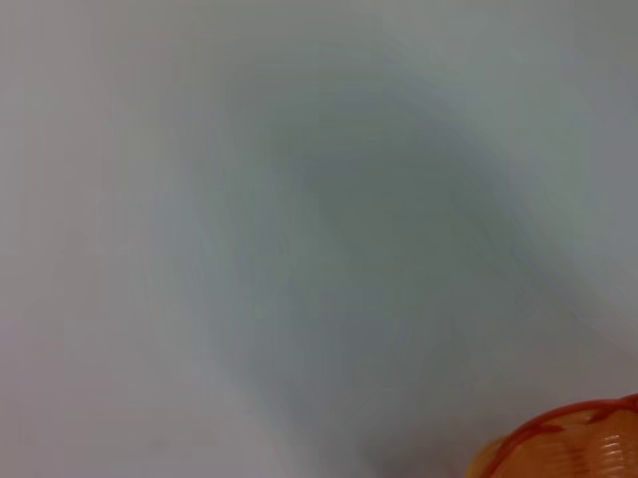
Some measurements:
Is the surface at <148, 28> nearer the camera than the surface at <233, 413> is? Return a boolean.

False

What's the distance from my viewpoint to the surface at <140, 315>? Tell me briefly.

247mm.

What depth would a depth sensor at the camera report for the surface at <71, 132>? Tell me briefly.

278mm, roughly.

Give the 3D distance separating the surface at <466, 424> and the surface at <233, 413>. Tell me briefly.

Best guess: 95mm.

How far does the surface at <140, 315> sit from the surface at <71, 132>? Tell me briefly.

Around 94mm.

